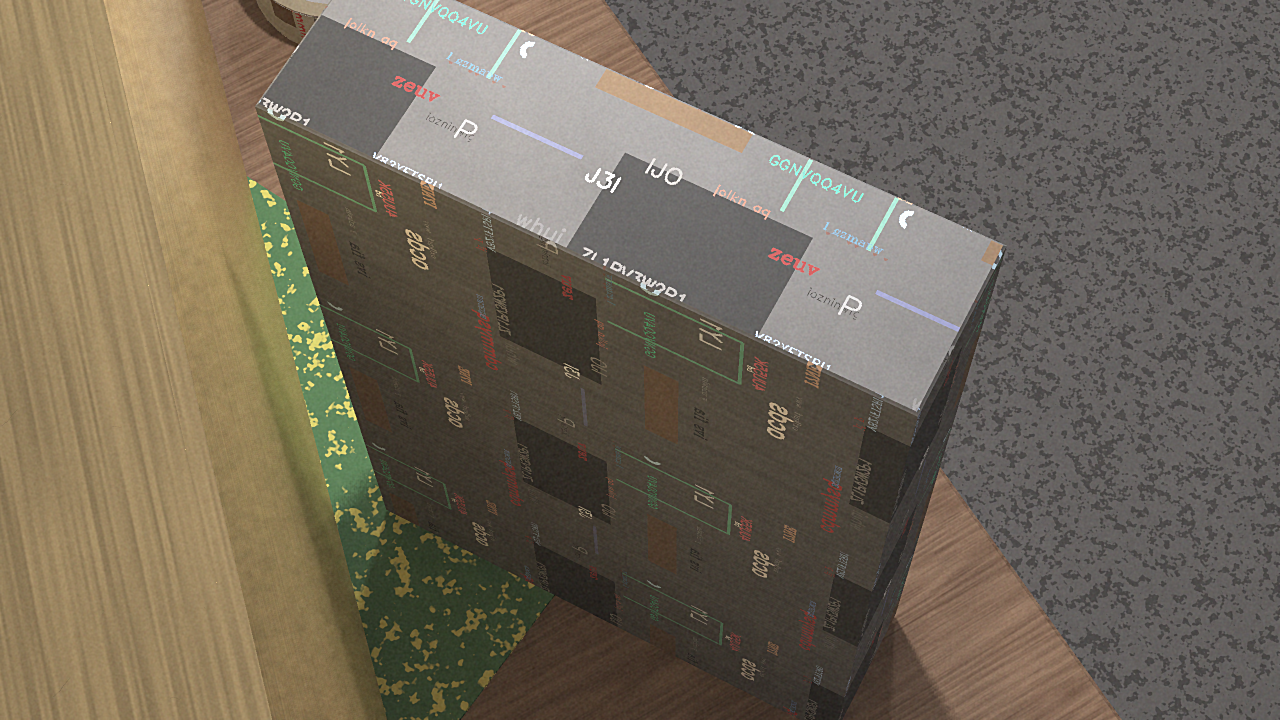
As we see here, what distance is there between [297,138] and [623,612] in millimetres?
280

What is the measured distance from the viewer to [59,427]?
0.390 meters

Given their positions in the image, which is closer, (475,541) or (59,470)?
(59,470)

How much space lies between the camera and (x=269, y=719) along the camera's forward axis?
1.202ft

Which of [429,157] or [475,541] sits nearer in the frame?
[429,157]

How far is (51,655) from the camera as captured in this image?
37.2 centimetres

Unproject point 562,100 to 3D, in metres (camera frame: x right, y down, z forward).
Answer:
(-0.020, -0.068, 0.563)

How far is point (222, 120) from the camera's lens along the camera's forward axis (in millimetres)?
813

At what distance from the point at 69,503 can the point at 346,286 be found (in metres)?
0.265

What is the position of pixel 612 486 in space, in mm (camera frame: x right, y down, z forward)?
(-9, 40, 677)

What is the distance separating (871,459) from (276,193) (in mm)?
406

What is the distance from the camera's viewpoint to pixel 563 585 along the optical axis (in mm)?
796

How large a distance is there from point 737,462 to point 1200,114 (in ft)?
3.655

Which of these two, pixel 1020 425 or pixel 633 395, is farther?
pixel 1020 425

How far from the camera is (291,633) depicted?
1.509ft

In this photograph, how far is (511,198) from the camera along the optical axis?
1.806 feet

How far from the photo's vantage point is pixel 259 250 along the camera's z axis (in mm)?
819
